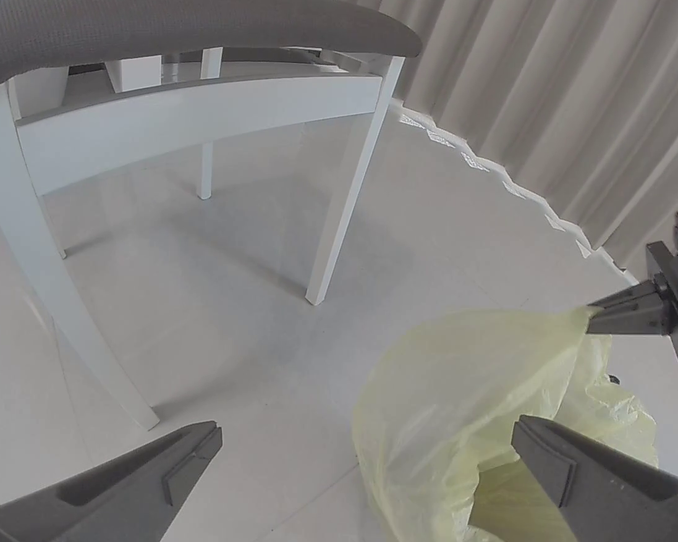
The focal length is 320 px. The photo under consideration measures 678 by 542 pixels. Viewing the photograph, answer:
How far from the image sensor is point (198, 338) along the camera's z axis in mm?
476

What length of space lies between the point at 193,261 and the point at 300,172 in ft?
1.421

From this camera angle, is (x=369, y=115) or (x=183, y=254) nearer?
(x=369, y=115)

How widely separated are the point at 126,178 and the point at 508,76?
139.5cm

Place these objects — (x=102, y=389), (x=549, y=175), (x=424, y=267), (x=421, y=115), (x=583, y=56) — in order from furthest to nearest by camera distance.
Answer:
(x=421, y=115)
(x=549, y=175)
(x=583, y=56)
(x=424, y=267)
(x=102, y=389)

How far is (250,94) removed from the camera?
7.89 inches

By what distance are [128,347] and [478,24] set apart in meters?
1.619

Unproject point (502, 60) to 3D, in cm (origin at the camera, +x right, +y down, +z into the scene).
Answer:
(68.9, -90.1, 111.0)

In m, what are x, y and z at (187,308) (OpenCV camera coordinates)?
(-0.254, 0.062, 0.508)

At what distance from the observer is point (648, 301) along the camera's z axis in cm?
17.3

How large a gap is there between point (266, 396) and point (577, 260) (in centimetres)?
112.6

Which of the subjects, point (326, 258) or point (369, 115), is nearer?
point (369, 115)

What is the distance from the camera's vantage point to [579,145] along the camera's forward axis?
3.299 ft

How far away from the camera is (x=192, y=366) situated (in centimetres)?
44.5

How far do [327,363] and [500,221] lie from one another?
811 mm

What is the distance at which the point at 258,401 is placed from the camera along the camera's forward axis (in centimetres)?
43.6

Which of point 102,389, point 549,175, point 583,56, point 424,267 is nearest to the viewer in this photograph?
point 102,389

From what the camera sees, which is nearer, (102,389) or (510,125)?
(102,389)

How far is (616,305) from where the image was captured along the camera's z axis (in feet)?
0.649

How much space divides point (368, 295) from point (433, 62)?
4.231 ft

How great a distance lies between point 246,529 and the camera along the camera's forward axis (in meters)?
0.316

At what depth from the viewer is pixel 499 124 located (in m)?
1.173

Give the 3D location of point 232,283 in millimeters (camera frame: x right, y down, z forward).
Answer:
(-193, 23, 564)
